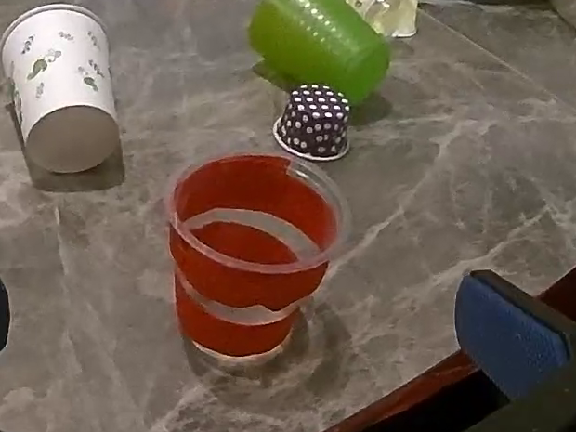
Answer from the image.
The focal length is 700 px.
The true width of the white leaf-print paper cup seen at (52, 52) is 6cm.
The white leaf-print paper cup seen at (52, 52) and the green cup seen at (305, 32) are 17cm apart.
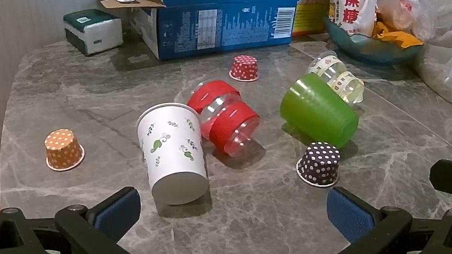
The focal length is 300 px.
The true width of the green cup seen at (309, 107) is 6cm.
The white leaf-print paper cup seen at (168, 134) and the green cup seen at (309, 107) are 17cm apart.
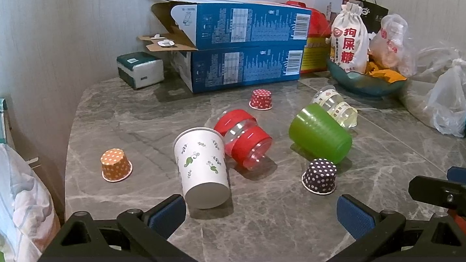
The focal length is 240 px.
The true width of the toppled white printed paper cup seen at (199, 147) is 5cm.
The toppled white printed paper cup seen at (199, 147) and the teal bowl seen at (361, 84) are 46cm apart.
